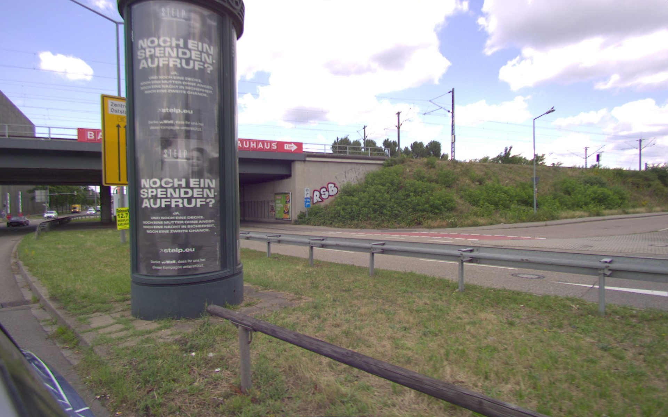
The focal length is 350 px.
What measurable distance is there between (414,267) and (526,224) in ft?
72.7

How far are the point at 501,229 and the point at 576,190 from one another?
22.5 metres

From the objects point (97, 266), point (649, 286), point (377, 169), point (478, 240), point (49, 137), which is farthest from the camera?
point (377, 169)

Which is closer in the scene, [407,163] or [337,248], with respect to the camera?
[337,248]

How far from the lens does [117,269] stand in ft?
28.4

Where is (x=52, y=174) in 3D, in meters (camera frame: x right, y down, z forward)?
(-22.81, -2.66, 28.63)

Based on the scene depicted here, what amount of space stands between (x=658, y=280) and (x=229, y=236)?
5867 millimetres

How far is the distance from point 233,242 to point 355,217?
2465cm

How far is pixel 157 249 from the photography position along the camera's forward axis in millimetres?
14439

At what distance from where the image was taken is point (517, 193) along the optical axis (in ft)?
111

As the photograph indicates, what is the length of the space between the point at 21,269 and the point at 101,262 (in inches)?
68.6

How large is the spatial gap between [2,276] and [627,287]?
562 inches

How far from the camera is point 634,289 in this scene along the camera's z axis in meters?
6.71

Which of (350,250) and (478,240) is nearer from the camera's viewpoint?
(350,250)

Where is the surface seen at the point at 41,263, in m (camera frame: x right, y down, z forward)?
(-8.00, 1.53, 9.66)

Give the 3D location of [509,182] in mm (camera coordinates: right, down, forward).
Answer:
(20852, -2806, 39967)

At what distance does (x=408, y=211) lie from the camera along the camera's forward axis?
28.7m

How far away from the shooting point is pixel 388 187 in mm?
30900

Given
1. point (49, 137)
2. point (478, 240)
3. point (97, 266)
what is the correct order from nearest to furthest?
point (97, 266) < point (478, 240) < point (49, 137)

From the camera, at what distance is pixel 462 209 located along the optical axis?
28.5m

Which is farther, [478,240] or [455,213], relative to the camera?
[455,213]

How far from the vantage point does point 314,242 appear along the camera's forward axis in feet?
28.7

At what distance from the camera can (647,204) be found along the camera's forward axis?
42720mm
